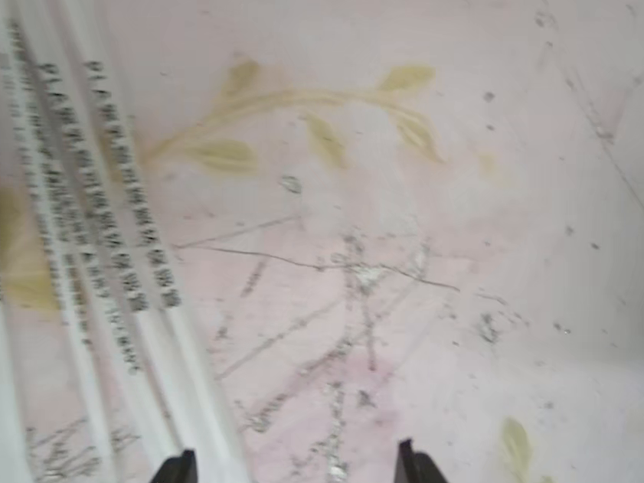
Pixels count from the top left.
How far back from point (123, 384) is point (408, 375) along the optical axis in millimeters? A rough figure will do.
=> Around 38 millimetres deeper.
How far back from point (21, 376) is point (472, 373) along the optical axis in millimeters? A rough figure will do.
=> Around 59 millimetres deeper.
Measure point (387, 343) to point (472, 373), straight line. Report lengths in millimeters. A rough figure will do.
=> 44 millimetres or so.
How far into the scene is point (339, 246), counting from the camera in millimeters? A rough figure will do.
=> 220 millimetres from the camera.
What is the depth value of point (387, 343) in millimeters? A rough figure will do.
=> Somewhere near 228 millimetres.
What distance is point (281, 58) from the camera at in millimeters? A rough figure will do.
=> The depth is 210 millimetres.
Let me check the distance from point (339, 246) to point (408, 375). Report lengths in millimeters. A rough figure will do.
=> Roughly 62 millimetres.
